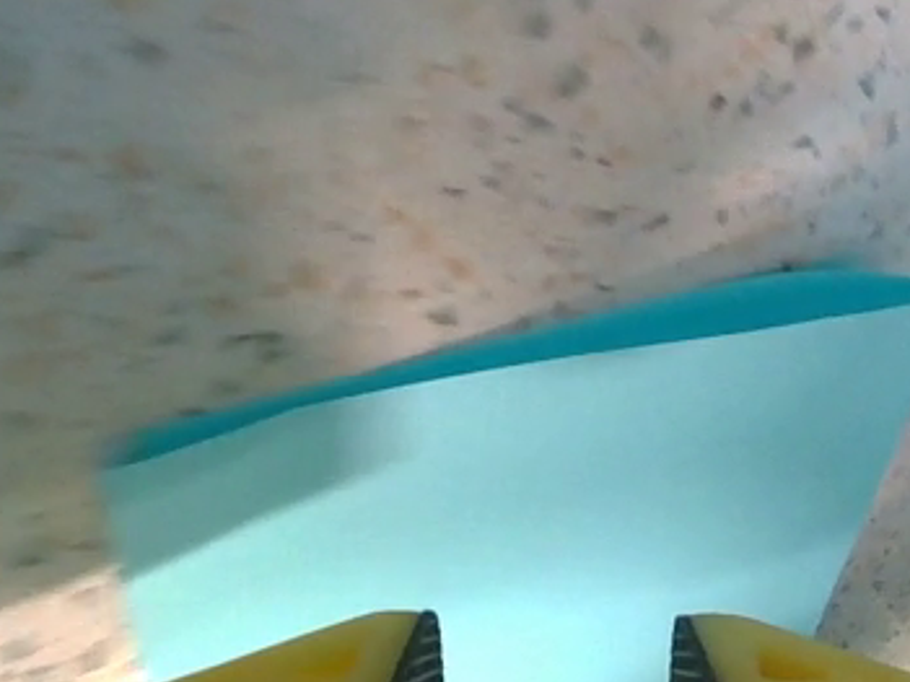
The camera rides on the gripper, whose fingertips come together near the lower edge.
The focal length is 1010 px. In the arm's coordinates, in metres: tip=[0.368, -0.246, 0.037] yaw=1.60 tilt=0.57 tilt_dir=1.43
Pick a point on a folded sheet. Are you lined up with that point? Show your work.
Folded sheet: at (569, 447)
Spot straight below the gripper: (433, 498)
Offset right in the picture ≈ 0.017 m
Offset up in the picture ≈ 0.001 m
Picture right, in the arm's axes = (cos(yaw), sin(yaw)) = (cos(1.60), sin(1.60)) = (-0.029, 1.000)
Picture up, in the arm's axes = (-sin(yaw), cos(yaw)) = (-1.000, -0.029)
Move = offset right × picture right + offset up × picture up = 0.017 × (-0.029, 1.000) + 0.001 × (-1.000, -0.029) = (-0.001, 0.017) m
New position = tip + move = (0.368, -0.246) + (-0.001, 0.017) = (0.367, -0.229) m
Length of the move = √((-0.001)² + 0.017²) = 0.017 m
Lined up (within 0.02 m)? 0.017 < 0.02, so yes
